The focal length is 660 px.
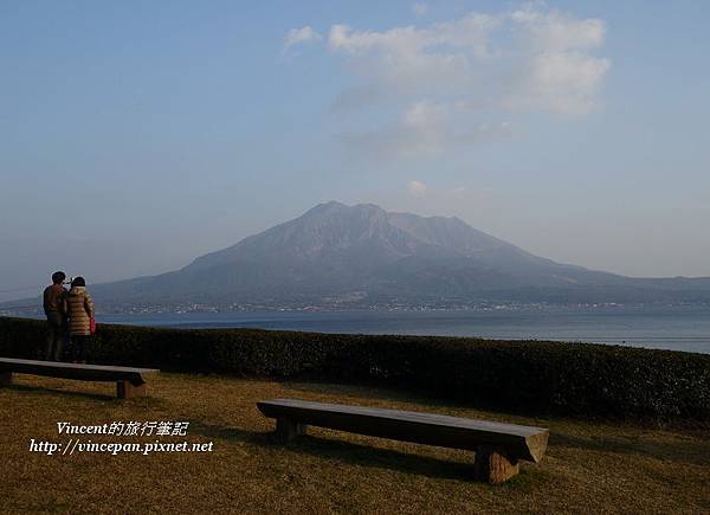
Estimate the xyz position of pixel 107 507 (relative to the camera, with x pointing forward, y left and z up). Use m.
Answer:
(4.95, 1.87, -1.88)

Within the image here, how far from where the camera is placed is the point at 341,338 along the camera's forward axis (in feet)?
40.8

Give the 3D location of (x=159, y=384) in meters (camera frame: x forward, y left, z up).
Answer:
(11.05, 3.30, -2.13)

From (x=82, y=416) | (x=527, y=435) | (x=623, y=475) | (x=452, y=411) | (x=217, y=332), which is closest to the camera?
(x=527, y=435)

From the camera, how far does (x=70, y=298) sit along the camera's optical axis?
1133cm

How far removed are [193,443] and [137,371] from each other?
7.57 feet

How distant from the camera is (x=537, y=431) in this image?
5.76 metres

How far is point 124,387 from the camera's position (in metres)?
9.01

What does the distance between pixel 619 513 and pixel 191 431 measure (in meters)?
4.46

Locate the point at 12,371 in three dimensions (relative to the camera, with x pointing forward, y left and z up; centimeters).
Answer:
(966, 504, -167)

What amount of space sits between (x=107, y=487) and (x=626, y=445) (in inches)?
239

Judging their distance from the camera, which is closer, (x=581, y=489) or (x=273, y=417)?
(x=581, y=489)

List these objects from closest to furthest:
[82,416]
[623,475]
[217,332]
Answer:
[623,475]
[82,416]
[217,332]

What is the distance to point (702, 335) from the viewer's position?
63.8 metres

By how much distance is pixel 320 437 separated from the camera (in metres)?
7.31

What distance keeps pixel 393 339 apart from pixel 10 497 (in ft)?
25.4

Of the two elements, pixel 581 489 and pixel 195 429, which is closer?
pixel 581 489

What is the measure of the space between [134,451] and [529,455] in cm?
380

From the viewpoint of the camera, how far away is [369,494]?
549 centimetres

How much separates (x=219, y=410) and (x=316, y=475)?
3078 millimetres

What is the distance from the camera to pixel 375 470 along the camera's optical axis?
6.15 m

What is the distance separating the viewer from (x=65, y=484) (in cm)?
543

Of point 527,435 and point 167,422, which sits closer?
point 527,435
